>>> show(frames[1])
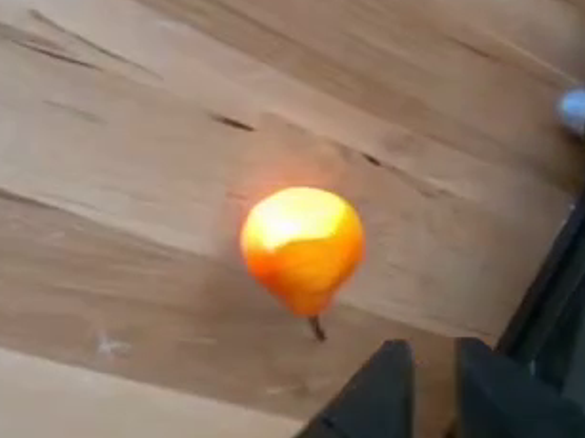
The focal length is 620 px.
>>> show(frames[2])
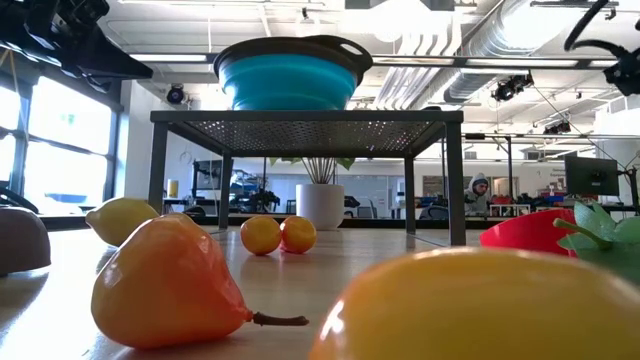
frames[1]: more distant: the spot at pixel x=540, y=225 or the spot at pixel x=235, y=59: The spot at pixel x=540, y=225.
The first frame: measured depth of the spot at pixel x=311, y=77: 16 cm.
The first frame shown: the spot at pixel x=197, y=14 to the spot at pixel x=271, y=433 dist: 12 cm.
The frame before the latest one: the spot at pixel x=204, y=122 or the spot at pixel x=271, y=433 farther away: The spot at pixel x=271, y=433.
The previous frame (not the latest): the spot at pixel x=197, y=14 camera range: 16 cm.
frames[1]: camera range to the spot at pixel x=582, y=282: 17 cm.
